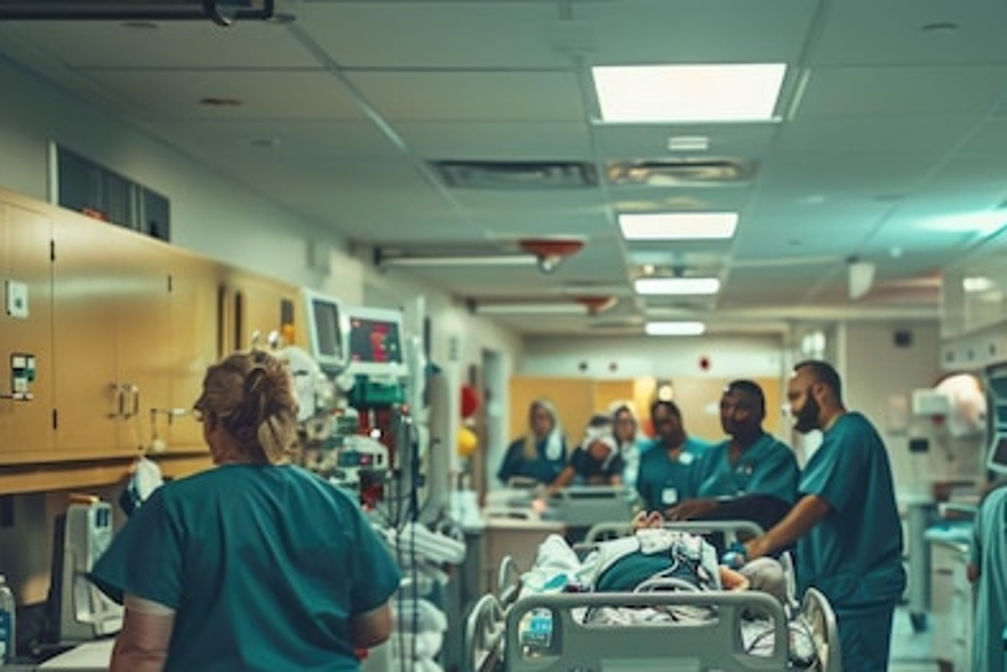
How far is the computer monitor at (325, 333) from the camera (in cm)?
663.7
